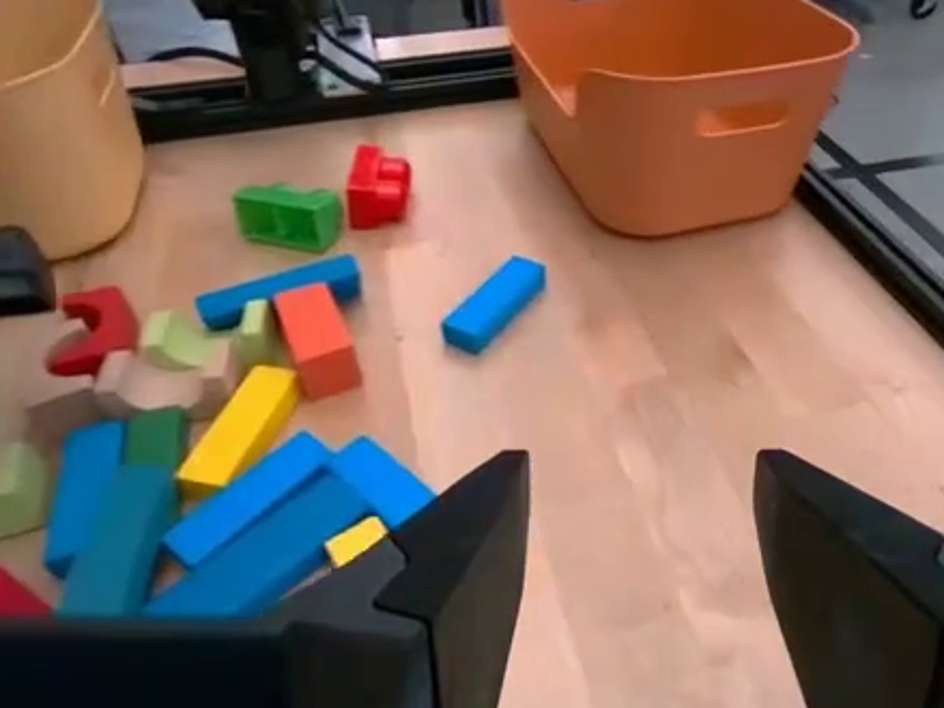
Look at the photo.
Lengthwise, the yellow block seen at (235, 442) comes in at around 7.6 cm.
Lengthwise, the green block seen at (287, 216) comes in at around 6.7 cm.
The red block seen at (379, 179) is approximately 4.1 cm in width.
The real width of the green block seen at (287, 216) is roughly 4.0 cm.
